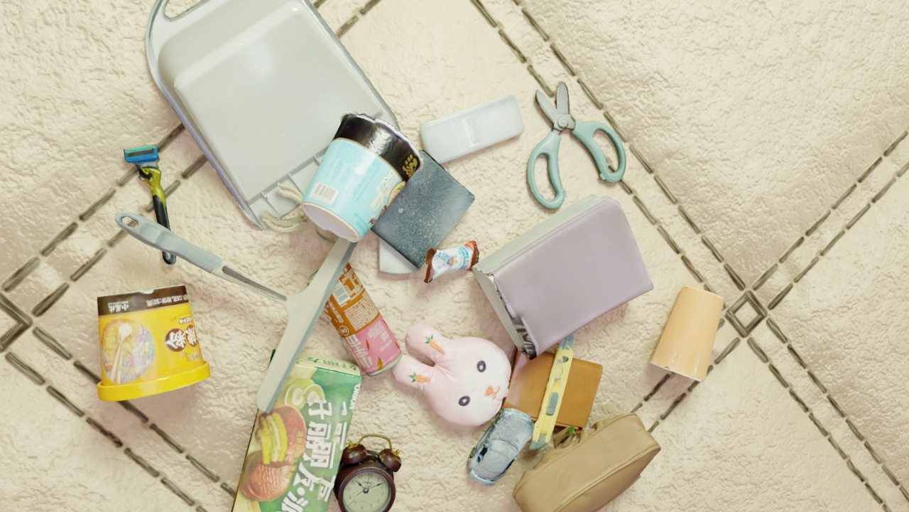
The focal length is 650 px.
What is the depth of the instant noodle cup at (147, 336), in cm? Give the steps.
Edge pixels: (155, 288), (155, 395)
Actual size across the view ≈ 12.2 cm
Size in the image = 395 − 288 = 107 px
Distance from the camera = focal length × actual size / size in the image = 650 × 12.2 / 107 = 74.1 cm
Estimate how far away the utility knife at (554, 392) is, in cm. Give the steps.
Edge pixels: (571, 334), (537, 449)
Actual size across the view ≈ 16.4 cm
Size in the image = √((571 − 537)² + (449 − 334)²) = 120 px
Distance from the camera = focal length × actual size / size in the image = 650 × 16.4 / 120 = 88.8 cm
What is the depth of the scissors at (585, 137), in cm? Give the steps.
Edge pixels: (559, 81), (558, 208)
Actual size across the view ≈ 17.0 cm
Size in the image = √((559 − 558)² + (208 − 81)²) = 127 px
Distance from the camera = focal length × actual size / size in the image = 650 × 17.0 / 127 = 87.0 cm
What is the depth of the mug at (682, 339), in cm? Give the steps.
Edge pixels: (706, 290), (676, 373)
Actual size across the view ≈ 12.5 cm
Size in the image = √((706 − 676)² + (373 − 290)²) = 88 px
Distance from the camera = focal length × actual size / size in the image = 650 × 12.5 / 88 = 92.3 cm
